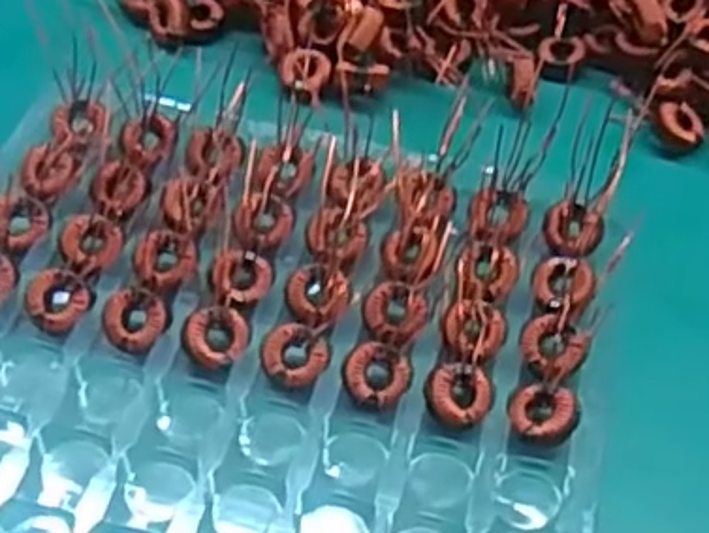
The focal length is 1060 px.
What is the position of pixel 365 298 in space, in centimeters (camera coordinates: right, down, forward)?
(0.5, 1.4, 44.9)

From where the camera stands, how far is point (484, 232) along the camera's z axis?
1.536 ft

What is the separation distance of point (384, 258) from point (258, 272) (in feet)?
0.181

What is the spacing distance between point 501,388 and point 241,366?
0.105 metres

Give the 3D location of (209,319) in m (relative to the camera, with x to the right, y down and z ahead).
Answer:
(-0.060, 0.022, 0.436)

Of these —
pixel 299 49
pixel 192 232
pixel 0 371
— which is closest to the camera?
pixel 0 371

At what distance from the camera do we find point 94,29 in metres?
0.513

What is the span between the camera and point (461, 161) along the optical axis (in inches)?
19.17

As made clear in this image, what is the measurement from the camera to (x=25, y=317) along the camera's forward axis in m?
0.440

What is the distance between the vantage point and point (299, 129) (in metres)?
0.501

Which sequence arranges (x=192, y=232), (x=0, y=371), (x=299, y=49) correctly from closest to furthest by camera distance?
(x=0, y=371), (x=192, y=232), (x=299, y=49)

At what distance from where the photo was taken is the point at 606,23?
1.914 feet

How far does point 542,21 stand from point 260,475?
12.26 inches

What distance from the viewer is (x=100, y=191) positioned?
48.2 cm

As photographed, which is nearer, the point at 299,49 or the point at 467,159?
the point at 467,159

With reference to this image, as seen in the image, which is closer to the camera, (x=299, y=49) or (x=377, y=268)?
(x=377, y=268)

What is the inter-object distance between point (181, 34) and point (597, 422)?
0.998 feet

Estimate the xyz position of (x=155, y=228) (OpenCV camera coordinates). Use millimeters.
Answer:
(-88, -16, 469)

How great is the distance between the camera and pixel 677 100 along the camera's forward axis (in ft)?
1.786

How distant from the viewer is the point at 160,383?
0.422m

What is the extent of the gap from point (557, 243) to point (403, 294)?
78 millimetres

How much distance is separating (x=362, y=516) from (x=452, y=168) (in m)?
0.171

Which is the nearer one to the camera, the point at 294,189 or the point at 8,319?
the point at 8,319
